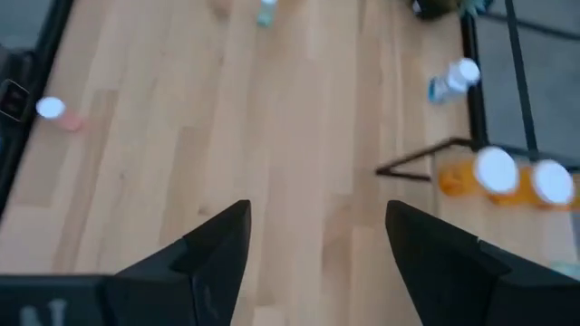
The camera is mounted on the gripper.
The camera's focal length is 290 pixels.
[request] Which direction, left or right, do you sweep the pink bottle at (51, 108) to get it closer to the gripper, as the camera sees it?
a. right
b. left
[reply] a
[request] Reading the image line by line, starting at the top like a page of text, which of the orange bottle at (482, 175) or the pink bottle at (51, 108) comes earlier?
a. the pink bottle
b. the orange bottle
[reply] a
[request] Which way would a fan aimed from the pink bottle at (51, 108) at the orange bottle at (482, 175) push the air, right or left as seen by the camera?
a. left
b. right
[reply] b
